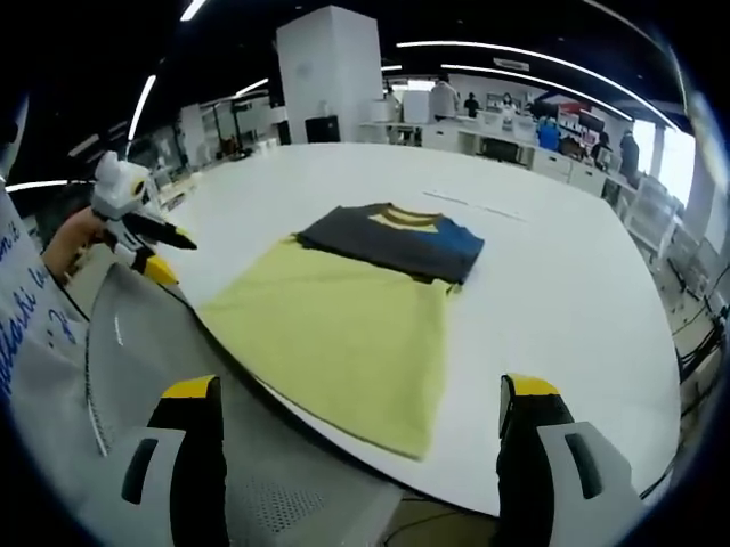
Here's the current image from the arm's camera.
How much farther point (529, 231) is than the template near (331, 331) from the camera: 145 mm.
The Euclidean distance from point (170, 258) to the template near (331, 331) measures 510 mm.
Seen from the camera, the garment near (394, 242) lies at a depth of 422 mm.
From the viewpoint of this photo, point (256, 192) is 755 mm away.
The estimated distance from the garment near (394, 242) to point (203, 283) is 366 mm.
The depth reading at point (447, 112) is 3116 mm.
